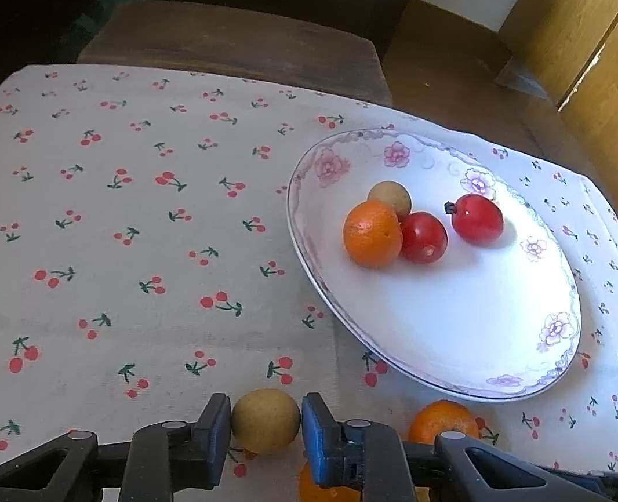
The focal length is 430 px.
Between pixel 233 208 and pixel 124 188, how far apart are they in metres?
0.064

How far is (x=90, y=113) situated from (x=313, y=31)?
270 millimetres

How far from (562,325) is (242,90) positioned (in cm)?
27.9

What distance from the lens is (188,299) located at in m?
0.196

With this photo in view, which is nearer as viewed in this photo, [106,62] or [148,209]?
[148,209]

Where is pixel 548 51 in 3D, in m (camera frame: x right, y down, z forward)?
(0.665, -0.570, 0.980)

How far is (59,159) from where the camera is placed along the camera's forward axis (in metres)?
0.230

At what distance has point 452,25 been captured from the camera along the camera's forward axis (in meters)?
1.186

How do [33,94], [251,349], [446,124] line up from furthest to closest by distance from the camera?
[446,124], [33,94], [251,349]

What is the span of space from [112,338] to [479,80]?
4.210 ft

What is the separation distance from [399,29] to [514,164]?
3.343 feet

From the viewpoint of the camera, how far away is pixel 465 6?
1.154 metres

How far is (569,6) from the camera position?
0.874 metres

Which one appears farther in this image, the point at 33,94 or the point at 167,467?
the point at 33,94

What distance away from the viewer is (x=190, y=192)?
0.796 ft

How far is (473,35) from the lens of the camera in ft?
3.956

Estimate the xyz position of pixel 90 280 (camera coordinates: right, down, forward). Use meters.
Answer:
(-0.102, 0.012, 0.186)

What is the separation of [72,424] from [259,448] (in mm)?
77

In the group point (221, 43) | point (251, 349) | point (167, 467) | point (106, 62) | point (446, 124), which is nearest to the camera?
point (167, 467)

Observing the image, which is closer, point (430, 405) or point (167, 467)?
point (167, 467)

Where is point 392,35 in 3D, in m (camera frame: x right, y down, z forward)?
(0.193, -0.484, 0.876)

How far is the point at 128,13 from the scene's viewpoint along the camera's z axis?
1.231 feet

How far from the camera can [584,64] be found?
84.5 centimetres
